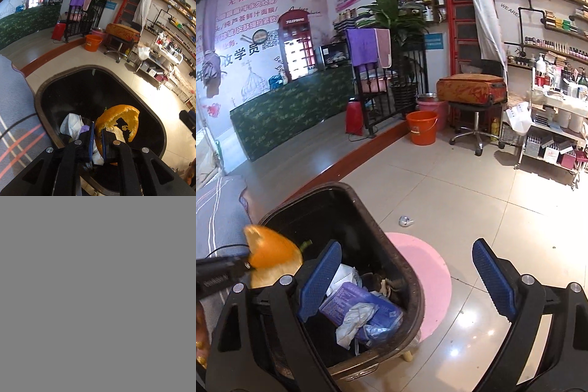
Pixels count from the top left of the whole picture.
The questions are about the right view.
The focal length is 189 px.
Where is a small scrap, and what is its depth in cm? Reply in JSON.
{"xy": [407, 221], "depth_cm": 99.1}
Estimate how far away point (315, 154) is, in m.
1.49
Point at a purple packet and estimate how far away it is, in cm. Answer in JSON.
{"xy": [358, 303], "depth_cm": 28.7}
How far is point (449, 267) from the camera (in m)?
0.76
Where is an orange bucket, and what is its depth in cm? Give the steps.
Pixel: (422, 127)
Edges: (408, 128), (438, 127)
Size in the image = √((438 - 408)² + (128 - 127)²) = 30 px
Real size ≈ 26.7 cm
Depth = focal length × real size / size in the image = 189 × 26.7 / 30 = 168.2 cm
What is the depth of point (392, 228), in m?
0.97
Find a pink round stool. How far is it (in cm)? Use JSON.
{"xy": [426, 275], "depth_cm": 47.3}
